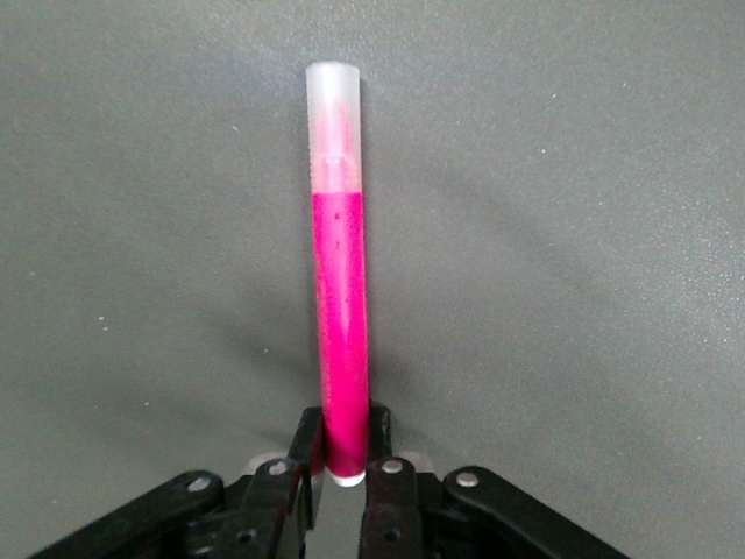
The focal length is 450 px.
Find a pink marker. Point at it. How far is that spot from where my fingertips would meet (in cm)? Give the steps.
Where the fingertips would meet: at (347, 455), depth ≈ 16.4 cm
Pink marker: at (340, 325), depth ≈ 13.6 cm
Ahead = object depth − fingertip depth = 13.6 − 16.4 = -2.8 cm
Right of the fingertips ≈ 0.0 cm
Down from the fingertips ≈ -5.0 cm
Distance = √(ahead² + right² + down²) = √((-2.8)² + 0.0² + (-5.0)²) = 5.7 cm
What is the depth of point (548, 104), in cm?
13.5
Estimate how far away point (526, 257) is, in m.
0.146
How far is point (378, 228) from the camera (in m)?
0.147
